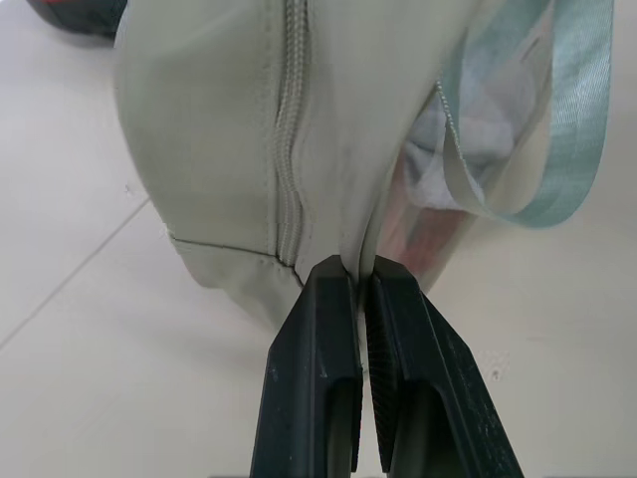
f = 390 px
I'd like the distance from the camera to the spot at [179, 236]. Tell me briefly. The depth of the spot at [179, 236] is 5.7 in.
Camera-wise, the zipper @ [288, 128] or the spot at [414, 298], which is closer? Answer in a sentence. Comparing the zipper @ [288, 128] with the spot at [414, 298], the nearer to the camera is the spot at [414, 298].
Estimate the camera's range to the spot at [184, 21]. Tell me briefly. The depth at the spot at [184, 21] is 3.7 in.
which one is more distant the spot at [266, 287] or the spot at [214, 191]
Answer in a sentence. From the camera's viewpoint, the farther of the spot at [266, 287] and the spot at [214, 191] is the spot at [266, 287].
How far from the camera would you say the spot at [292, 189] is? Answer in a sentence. Measured from the camera, the spot at [292, 189] is 4.4 in away.
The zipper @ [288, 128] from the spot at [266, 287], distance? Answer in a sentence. Going straight from the zipper @ [288, 128] to the spot at [266, 287] covers 2.8 in.
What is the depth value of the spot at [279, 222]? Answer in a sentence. Seen from the camera, the spot at [279, 222] lies at a depth of 4.9 in.
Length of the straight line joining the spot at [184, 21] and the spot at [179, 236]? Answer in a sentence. The segment joining the spot at [184, 21] and the spot at [179, 236] has a length of 3.0 in.
